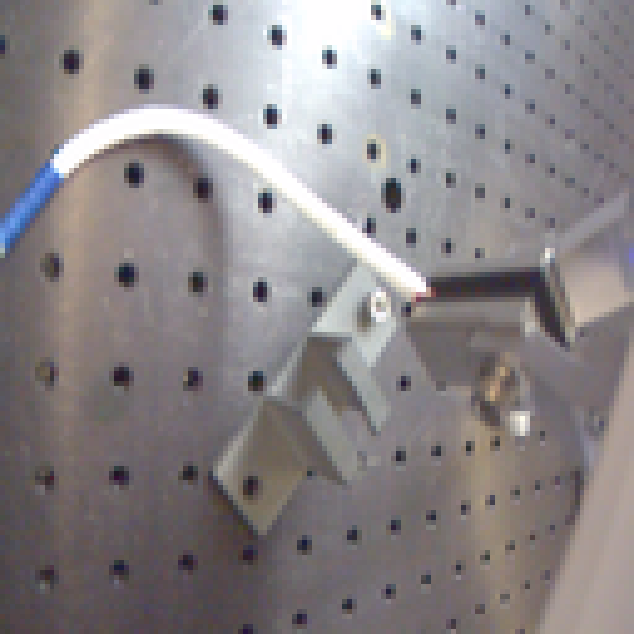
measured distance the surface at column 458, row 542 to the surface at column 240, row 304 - 15.5 cm
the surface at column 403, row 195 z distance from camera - 22.7 cm
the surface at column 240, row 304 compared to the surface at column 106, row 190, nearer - The surface at column 106, row 190
